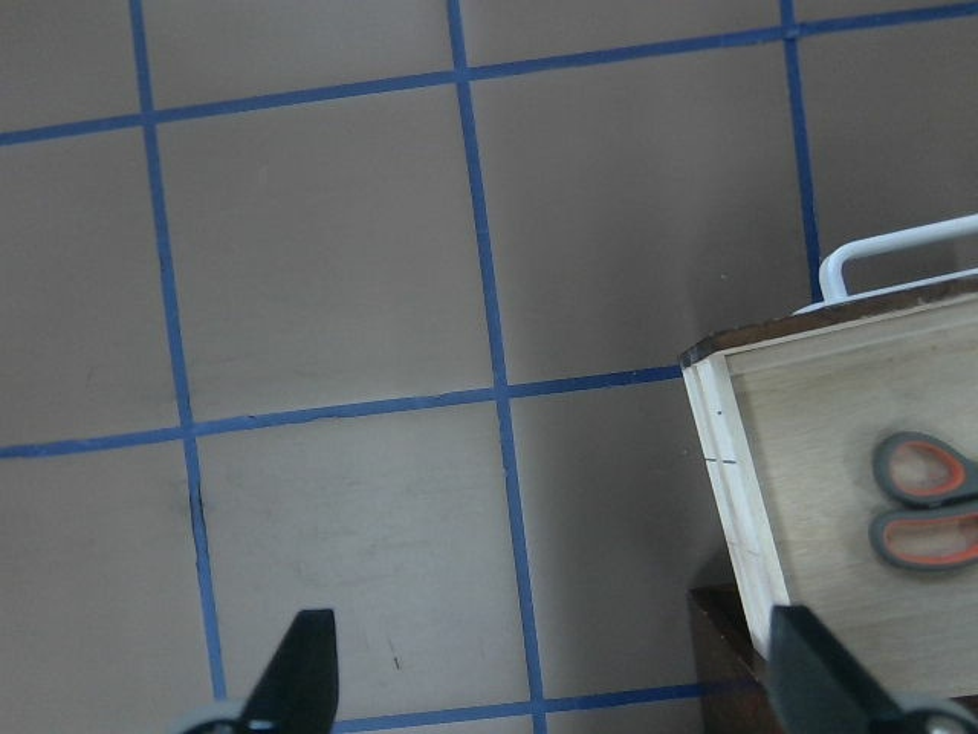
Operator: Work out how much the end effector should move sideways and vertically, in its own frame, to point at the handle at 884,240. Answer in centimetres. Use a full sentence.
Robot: The sideways and vertical offset from the gripper's axis to the handle at 884,240 is 20.4 centimetres to the right and 10.4 centimetres up.
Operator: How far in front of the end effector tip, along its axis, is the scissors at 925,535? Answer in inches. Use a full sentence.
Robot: The gripper's remaining advance to be level with the scissors at 925,535 is 9.4 inches.
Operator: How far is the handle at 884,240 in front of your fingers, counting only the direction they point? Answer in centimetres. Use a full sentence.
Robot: The axial distance from the jaws to the handle at 884,240 is 24.2 centimetres.
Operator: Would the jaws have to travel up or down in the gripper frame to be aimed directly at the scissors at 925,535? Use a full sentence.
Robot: To aim directly at the scissors at 925,535, the end effector must shift, in its own frame, down.
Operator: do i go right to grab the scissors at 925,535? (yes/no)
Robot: yes
